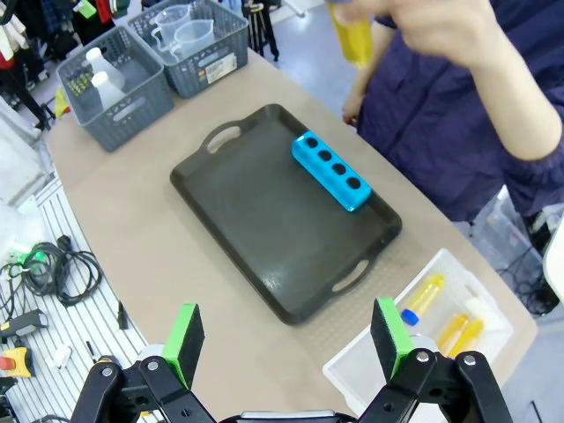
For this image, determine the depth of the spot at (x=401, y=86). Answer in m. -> The camera is 0.562 meters from the spot at (x=401, y=86).
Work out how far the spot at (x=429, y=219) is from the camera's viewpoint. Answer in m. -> About 0.594 meters from the camera.
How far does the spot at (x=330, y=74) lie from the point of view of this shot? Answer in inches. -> Somewhere near 76.6 inches.
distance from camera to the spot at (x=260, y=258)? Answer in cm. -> Roughly 57.0 centimeters.
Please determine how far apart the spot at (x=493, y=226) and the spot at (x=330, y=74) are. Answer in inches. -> Approximately 53.8 inches.
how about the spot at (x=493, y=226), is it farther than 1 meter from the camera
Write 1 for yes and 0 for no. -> 1
